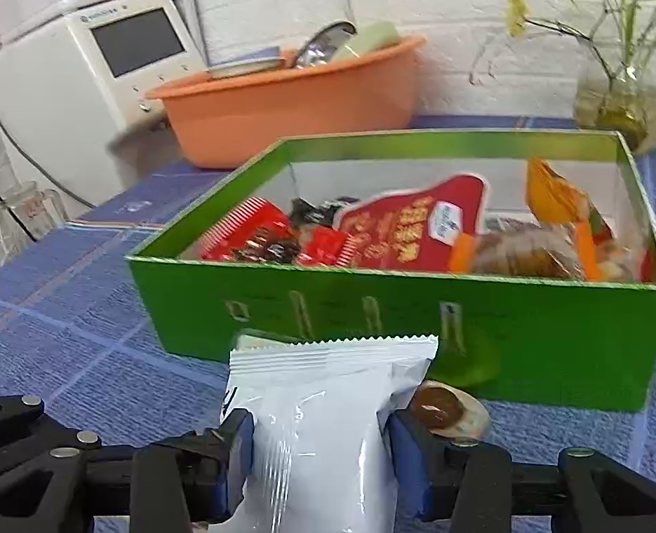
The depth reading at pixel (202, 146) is 63.2 cm.
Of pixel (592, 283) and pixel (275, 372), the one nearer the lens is pixel (275, 372).
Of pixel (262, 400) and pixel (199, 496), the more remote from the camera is pixel (262, 400).
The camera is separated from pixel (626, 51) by 43.6 cm.
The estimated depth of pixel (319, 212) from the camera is 39.6 cm.
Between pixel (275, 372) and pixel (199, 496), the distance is 6.7 cm.
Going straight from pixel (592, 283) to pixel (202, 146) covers 54.1 cm.
